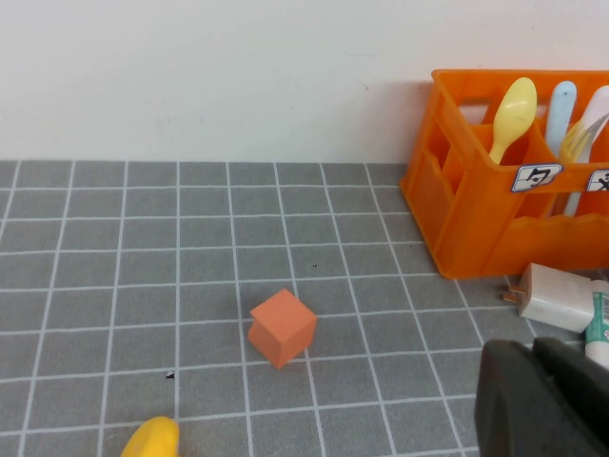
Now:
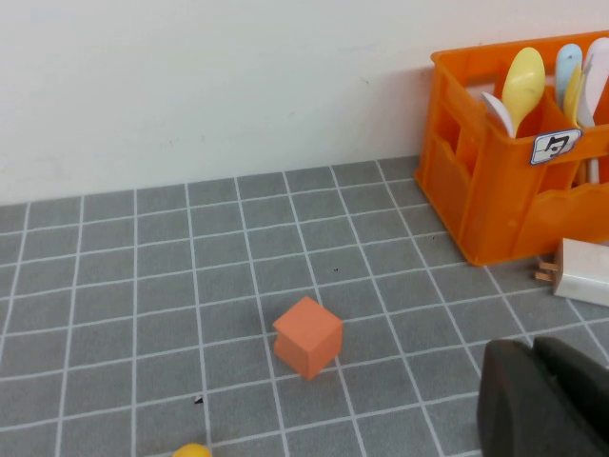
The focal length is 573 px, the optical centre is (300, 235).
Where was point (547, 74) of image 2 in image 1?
[538, 105]
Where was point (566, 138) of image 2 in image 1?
[548, 171]
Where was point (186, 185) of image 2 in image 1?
[177, 163]
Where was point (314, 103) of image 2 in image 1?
[314, 101]
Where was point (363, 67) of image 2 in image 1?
[365, 73]
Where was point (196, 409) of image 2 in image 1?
[167, 384]
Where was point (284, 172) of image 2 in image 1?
[275, 164]
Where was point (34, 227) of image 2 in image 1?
[23, 186]
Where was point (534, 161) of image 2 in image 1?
[515, 188]
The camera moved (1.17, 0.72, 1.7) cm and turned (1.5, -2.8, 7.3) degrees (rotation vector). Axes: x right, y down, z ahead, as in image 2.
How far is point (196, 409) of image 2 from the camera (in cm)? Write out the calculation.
Same point in image 1: (167, 384)
Lens distortion: small
With the camera's turn undone = (167, 384) rotated by (-1.5, 2.8, -7.3) degrees = (216, 413)
Parallax in x = 216 - 196 = 20 px
Pixels from centre = 216 - 300 = -84 px
Depth = (focal length * move right - pixels from centre * move ahead) / parallax = (573 * 1.17 - (-84) * 1.7) / 20 = (670.41 - (-142.8)) / 20 = 813.21 / 20 = 40.7 cm
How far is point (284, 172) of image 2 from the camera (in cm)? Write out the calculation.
Same point in image 1: (275, 164)
Lens distortion: small
With the camera's turn undone = (275, 164) rotated by (-1.5, 2.8, -7.3) degrees = (295, 181)
Parallax in x = 295 - 284 = 11 px
Pixels from centre = 295 - 300 = -5 px
Depth = (focal length * move right - pixels from centre * move ahead) / parallax = (573 * 1.17 - (-5) * 1.7) / 11 = (670.41 - (-8.5)) / 11 = 678.91 / 11 = 61.7 cm
